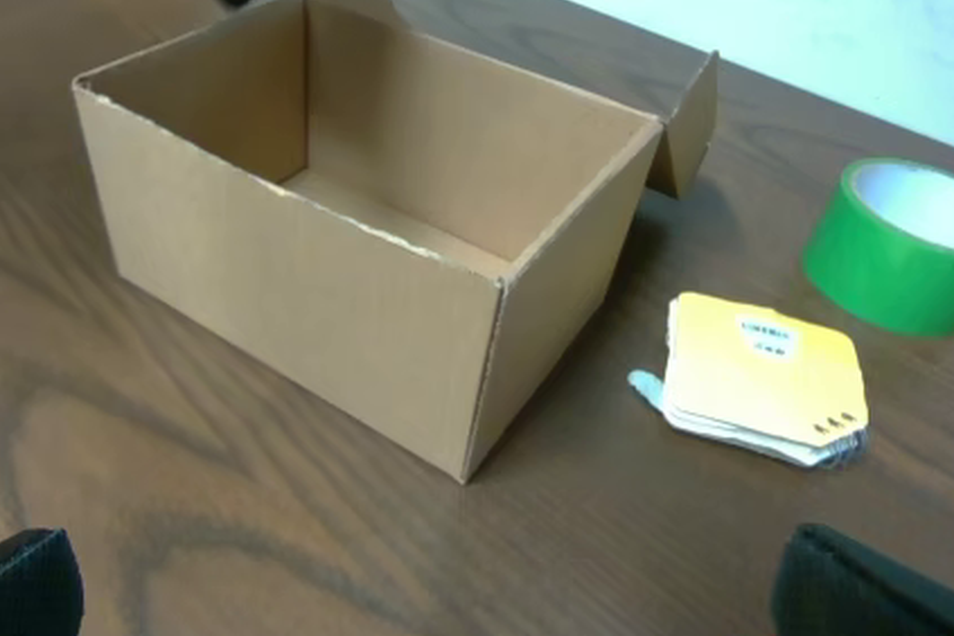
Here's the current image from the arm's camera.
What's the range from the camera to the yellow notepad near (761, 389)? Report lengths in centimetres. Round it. 30 cm
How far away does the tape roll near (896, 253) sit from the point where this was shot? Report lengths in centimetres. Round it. 34 cm
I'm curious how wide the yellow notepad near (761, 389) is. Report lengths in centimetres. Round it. 8 cm
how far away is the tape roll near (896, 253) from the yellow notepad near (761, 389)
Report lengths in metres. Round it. 0.11 m
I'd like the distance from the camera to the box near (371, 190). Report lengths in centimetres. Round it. 41 cm
